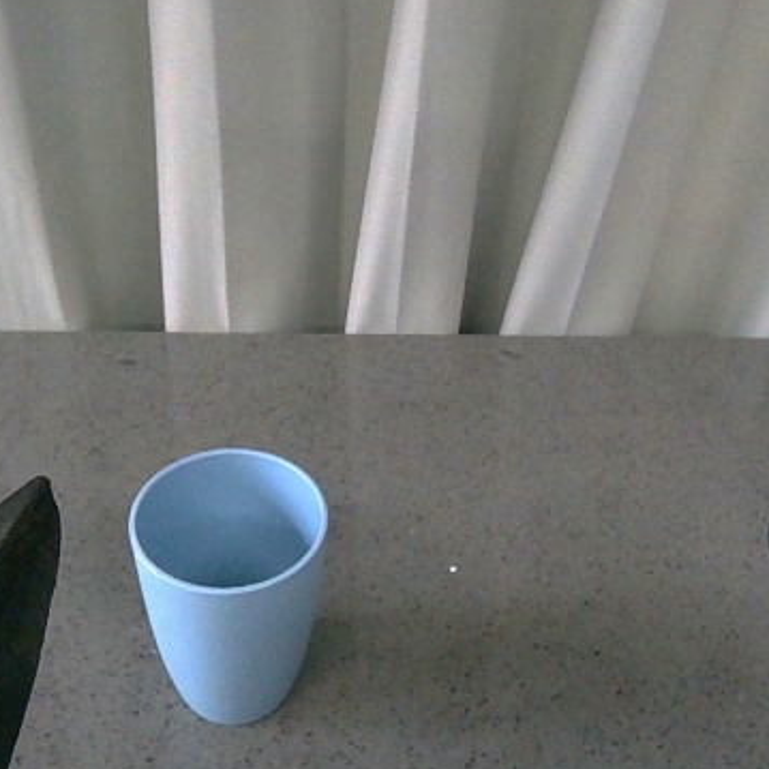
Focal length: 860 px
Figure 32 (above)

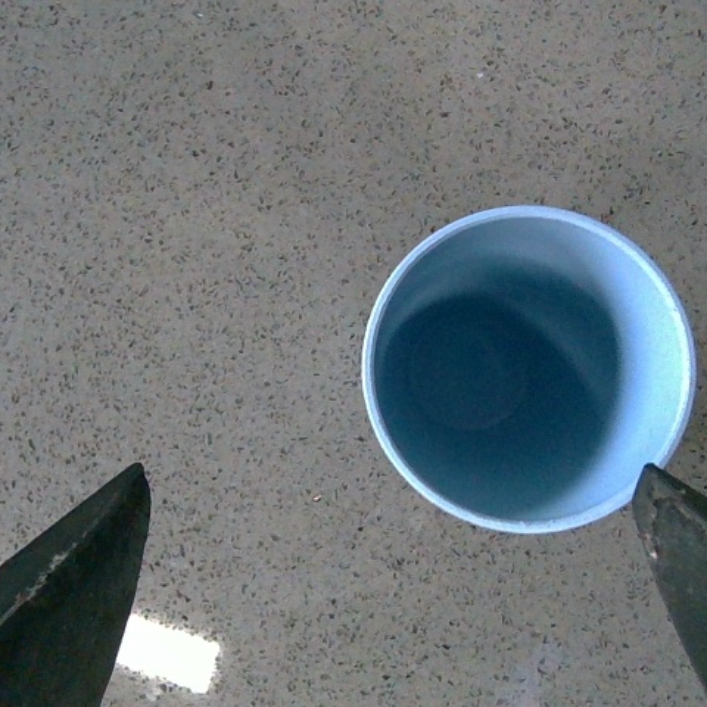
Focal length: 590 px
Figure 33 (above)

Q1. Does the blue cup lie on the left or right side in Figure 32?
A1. Left.

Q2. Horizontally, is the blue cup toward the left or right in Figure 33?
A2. Right.

